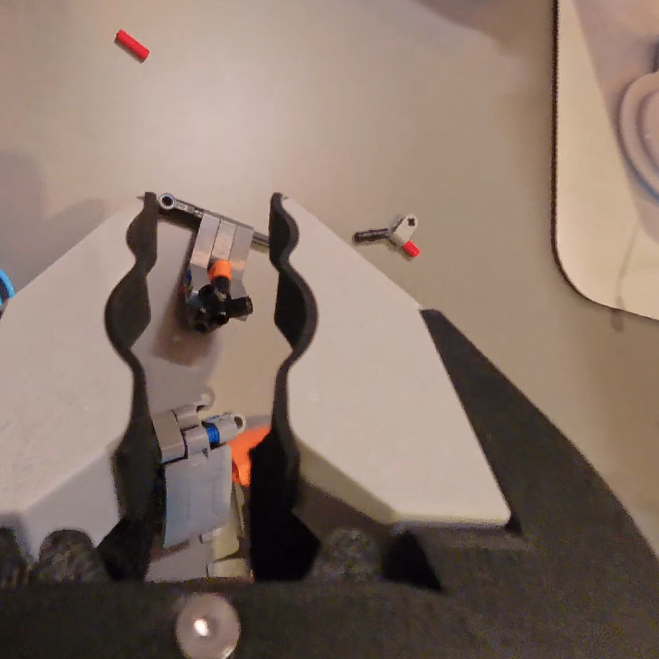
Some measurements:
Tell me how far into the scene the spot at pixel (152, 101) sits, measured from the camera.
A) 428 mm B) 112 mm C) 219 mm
C)
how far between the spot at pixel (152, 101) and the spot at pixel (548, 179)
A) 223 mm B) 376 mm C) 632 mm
A)
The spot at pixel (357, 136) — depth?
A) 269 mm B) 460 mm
A)
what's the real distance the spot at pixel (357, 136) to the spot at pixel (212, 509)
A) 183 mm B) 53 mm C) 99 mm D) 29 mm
A)
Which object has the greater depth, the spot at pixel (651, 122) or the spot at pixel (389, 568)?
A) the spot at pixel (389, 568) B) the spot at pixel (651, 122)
B)
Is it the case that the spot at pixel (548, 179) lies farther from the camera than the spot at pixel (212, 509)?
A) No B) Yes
B)
